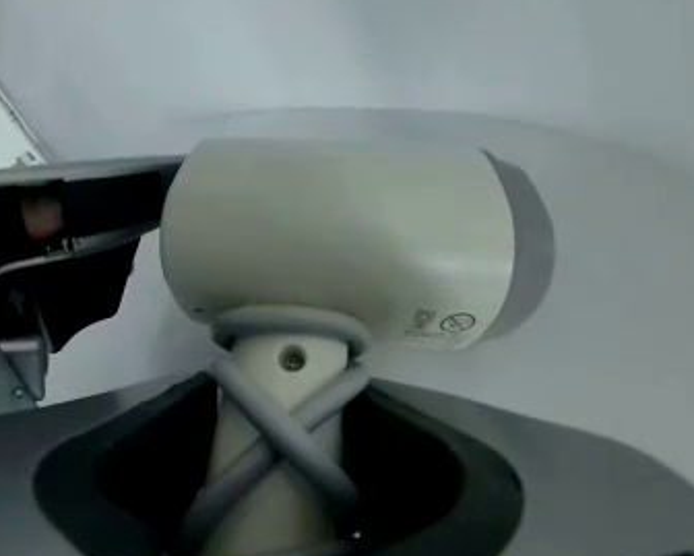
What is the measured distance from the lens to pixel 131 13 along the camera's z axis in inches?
10.71

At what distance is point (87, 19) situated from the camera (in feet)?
1.02

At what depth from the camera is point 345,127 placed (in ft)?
0.89

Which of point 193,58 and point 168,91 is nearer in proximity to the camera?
point 193,58

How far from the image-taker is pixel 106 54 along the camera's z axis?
374 millimetres

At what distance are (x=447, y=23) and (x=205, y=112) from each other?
36.0cm

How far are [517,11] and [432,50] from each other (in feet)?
0.22

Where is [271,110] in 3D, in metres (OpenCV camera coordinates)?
(-0.085, -0.197, 0.325)

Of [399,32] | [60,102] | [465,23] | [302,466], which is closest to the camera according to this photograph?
[302,466]

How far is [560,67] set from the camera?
165mm

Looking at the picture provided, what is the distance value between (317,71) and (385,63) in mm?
74

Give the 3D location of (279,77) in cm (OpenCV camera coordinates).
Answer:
(-6.6, -21.0, 28.0)

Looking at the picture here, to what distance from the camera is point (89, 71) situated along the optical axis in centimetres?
44.4

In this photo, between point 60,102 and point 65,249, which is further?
point 60,102

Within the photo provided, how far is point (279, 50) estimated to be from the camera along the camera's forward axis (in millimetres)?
252

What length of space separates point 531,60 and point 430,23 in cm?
7.6

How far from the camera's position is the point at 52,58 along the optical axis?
46.5cm
